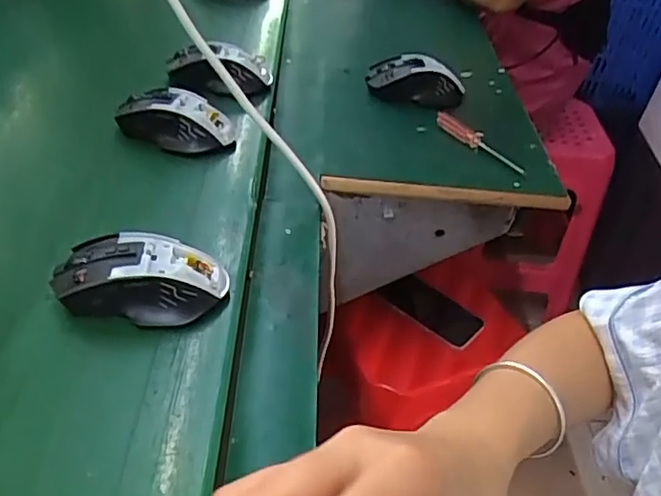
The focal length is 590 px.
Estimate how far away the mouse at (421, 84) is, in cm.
67.3
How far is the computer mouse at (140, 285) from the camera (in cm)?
40.9
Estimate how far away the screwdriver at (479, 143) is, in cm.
62.5
